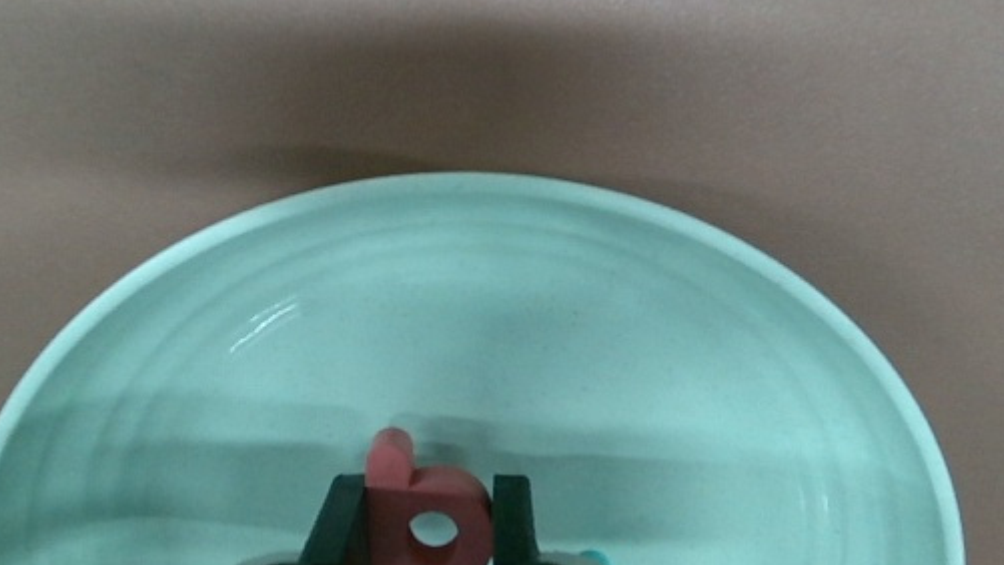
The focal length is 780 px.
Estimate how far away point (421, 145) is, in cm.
14.9
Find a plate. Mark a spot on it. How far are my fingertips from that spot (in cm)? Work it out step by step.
Where the fingertips would meet: at (428, 520), depth ~ 16.4 cm
Plate: at (708, 429), depth ~ 16.1 cm
Ahead = object depth - fingertip depth = 16.1 - 16.4 = -0.3 cm
Right of the fingertips ~ 5.8 cm
Down from the fingertips ~ -2.0 cm
Total distance = sqrt(ahead**2 + right**2 + down**2) = sqrt((-0.3)**2 + 5.8**2 + (-2.0)**2) = 6.1 cm
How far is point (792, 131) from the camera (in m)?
0.149
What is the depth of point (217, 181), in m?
0.150
